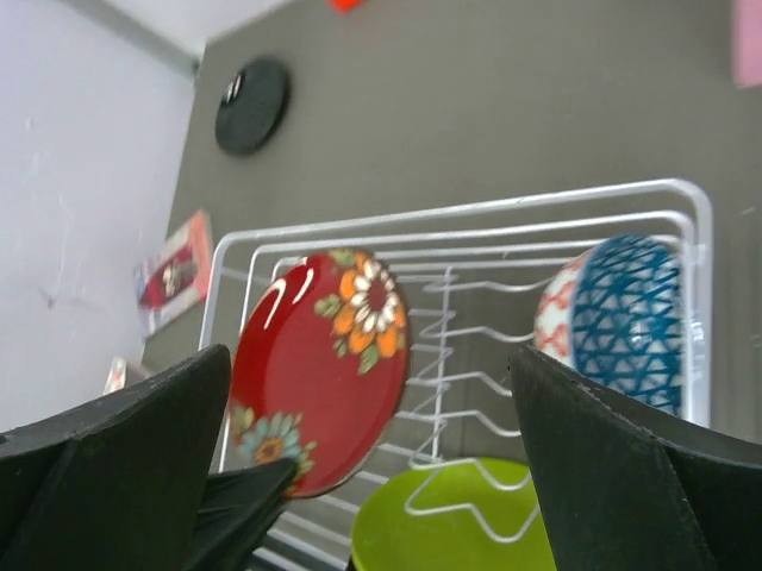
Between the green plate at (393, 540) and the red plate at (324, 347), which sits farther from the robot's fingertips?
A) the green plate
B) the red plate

A) the green plate

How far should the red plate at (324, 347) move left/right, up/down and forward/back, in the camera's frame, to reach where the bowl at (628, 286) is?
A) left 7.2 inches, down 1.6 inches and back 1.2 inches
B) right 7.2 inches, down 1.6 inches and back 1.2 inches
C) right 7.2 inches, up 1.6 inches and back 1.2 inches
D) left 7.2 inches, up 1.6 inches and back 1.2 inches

C) right 7.2 inches, up 1.6 inches and back 1.2 inches

